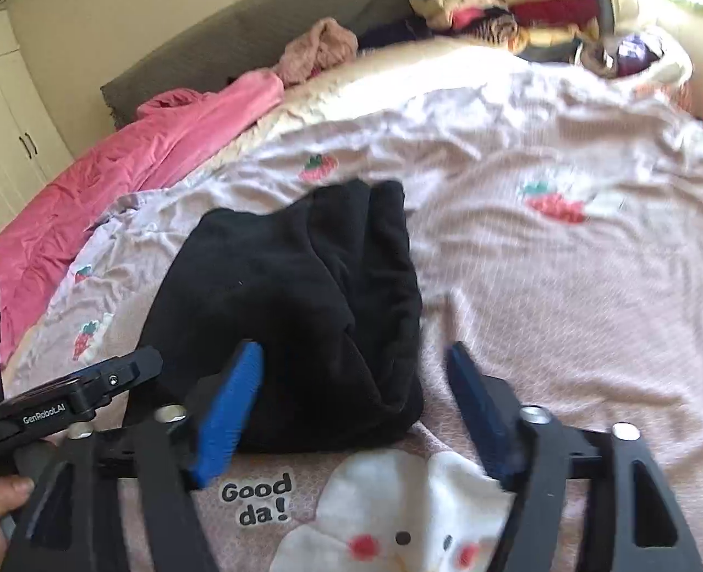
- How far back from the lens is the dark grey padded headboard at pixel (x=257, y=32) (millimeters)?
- About 1495 millimeters.
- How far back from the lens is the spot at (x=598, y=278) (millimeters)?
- About 172 millimeters.
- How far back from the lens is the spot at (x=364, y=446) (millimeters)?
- About 159 millimeters.
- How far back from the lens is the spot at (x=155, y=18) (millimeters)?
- About 1443 millimeters.
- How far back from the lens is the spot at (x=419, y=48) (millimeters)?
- About 1091 millimeters.
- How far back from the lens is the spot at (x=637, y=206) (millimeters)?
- About 193 millimeters.
